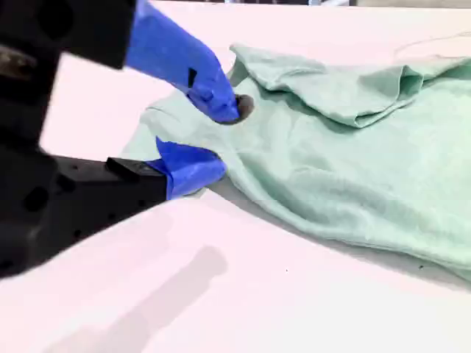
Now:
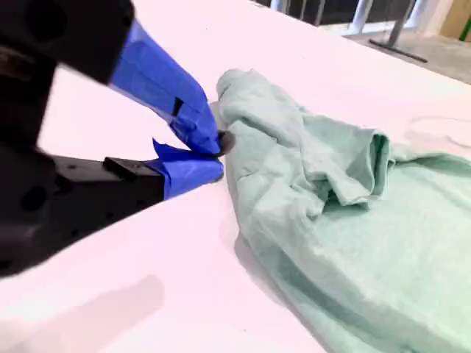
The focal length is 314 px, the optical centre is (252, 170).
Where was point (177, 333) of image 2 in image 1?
[205, 317]
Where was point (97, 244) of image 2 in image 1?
[103, 258]
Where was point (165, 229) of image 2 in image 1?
[169, 229]
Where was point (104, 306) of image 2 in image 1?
[122, 311]
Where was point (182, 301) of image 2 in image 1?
[202, 288]
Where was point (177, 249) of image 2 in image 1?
[185, 243]
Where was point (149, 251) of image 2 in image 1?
[157, 251]
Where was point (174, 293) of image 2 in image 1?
[192, 282]
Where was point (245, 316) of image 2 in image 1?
[270, 285]
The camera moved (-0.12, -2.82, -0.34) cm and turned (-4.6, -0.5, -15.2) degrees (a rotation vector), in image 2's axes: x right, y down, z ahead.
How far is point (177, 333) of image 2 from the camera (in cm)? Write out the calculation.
Match in image 1: (205, 317)
Lens distortion: too large to triangulate
Estimated depth: about 13.4 cm
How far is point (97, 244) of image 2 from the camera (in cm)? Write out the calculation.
Match in image 1: (103, 258)
Lens distortion: too large to triangulate
Estimated depth: about 16.8 cm
